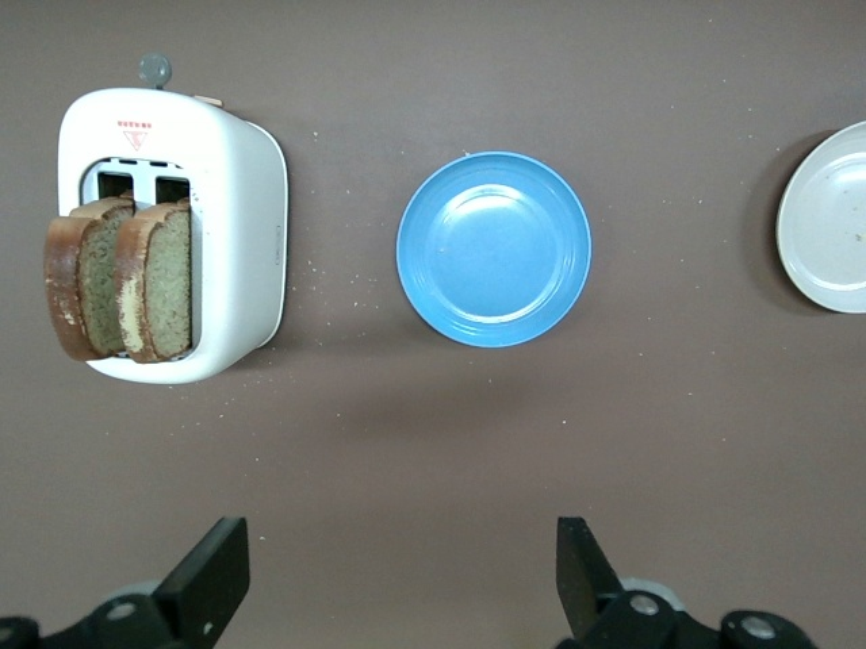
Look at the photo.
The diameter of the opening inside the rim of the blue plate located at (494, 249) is 18.6 cm.
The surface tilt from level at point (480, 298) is 3°.
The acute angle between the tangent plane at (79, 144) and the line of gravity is 85°.
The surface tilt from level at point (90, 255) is 87°.
